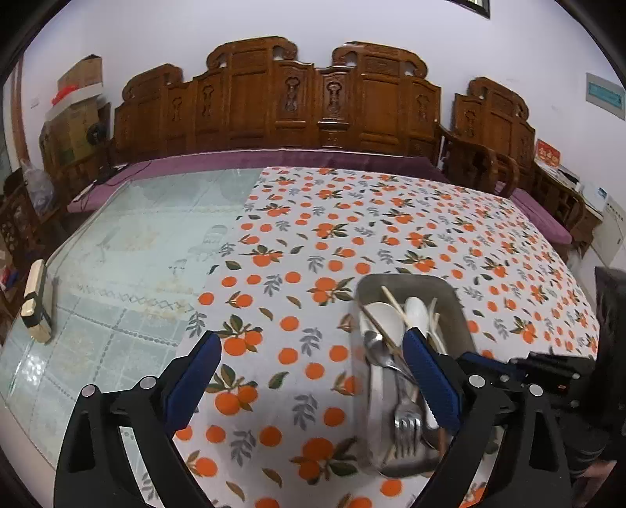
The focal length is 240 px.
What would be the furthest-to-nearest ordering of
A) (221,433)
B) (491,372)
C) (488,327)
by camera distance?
(488,327)
(221,433)
(491,372)

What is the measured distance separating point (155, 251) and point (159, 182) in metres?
0.378

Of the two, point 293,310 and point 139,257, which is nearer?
point 293,310

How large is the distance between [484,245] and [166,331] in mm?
572

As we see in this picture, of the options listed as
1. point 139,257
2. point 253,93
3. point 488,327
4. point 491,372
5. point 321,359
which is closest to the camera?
point 491,372

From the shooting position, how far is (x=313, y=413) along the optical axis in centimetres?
19.8

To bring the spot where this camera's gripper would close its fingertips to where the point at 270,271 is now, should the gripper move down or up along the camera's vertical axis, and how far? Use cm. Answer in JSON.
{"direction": "up", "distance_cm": 2.7}

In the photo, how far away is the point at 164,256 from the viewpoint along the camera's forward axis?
358mm

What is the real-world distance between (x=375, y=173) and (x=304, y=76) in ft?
2.747

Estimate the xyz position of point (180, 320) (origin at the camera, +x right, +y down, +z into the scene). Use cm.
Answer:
(-16.8, 7.0, 26.9)

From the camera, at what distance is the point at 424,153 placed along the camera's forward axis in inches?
43.92

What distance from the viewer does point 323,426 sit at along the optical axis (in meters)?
0.189

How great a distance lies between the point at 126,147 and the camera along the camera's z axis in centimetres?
112.6

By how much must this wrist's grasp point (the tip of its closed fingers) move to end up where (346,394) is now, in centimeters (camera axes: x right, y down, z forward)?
(3.4, 9.2, 8.3)

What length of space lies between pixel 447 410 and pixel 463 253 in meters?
0.401

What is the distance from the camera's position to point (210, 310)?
28.1 centimetres

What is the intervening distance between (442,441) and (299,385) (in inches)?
6.05

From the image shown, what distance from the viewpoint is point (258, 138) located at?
3.734 ft

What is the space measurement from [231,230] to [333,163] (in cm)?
71.0

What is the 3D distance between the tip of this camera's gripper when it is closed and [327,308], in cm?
16.3

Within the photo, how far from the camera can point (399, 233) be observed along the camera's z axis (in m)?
0.414

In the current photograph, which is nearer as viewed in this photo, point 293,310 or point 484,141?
point 293,310

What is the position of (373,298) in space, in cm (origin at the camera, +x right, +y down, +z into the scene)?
(7.0, 3.7, 26.9)

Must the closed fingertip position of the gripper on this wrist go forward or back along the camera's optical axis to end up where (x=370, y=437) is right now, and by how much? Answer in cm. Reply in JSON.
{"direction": "forward", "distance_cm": 3.4}

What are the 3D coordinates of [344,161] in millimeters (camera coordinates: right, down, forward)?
(142, -467, 993)

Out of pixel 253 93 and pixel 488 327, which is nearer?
pixel 488 327

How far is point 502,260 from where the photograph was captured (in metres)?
0.374
